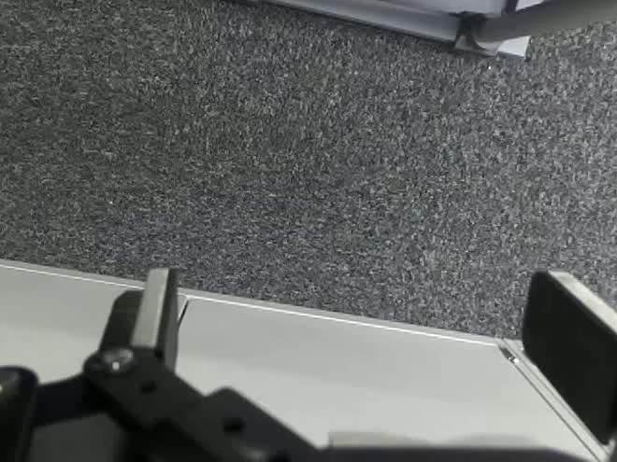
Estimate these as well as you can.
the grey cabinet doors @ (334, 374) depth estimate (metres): 1.0
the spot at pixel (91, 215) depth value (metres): 1.3
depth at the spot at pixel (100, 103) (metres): 1.2
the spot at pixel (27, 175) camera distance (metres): 1.2
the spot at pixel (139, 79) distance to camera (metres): 1.2
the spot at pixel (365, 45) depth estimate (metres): 1.2
